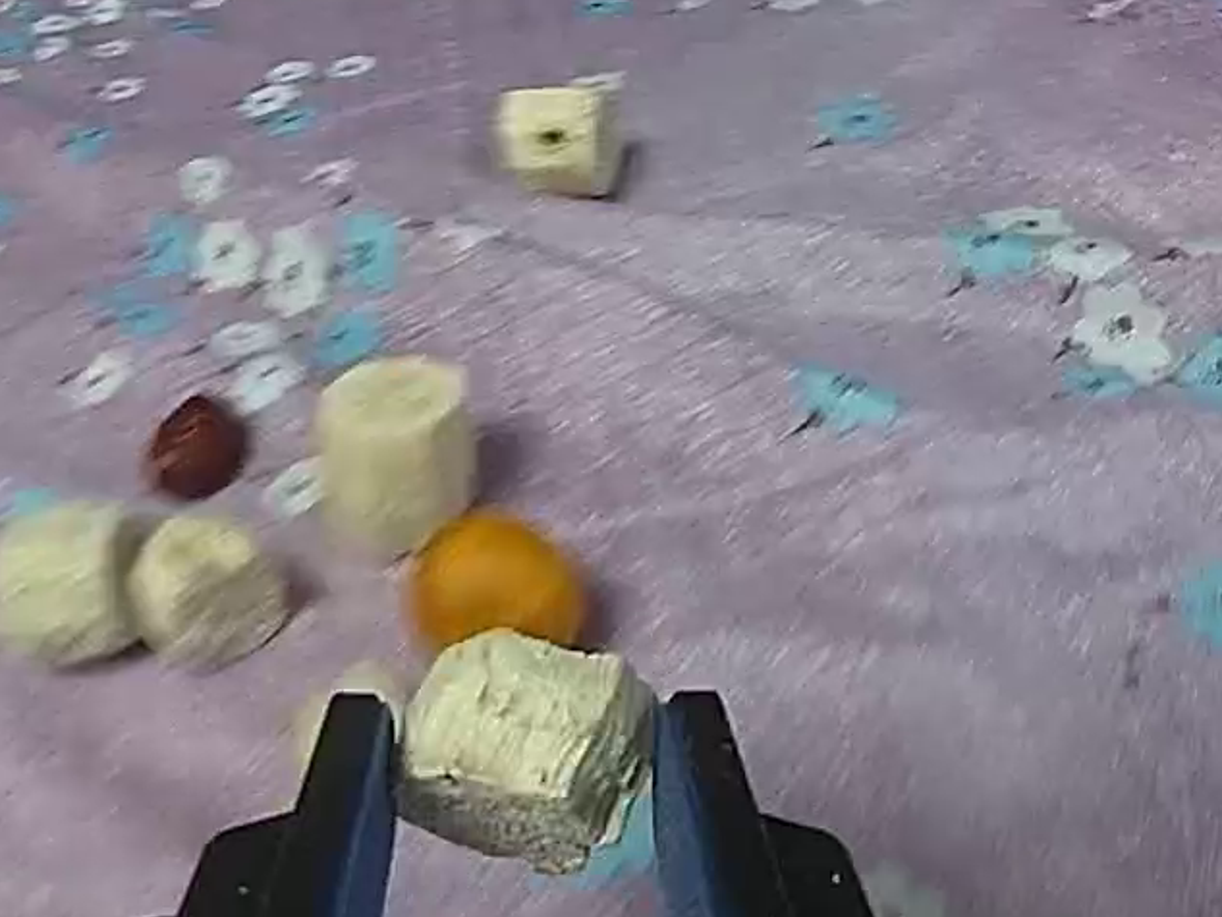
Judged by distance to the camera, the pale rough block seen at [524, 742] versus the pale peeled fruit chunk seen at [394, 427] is closer.
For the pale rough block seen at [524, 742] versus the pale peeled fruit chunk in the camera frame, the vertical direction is down.
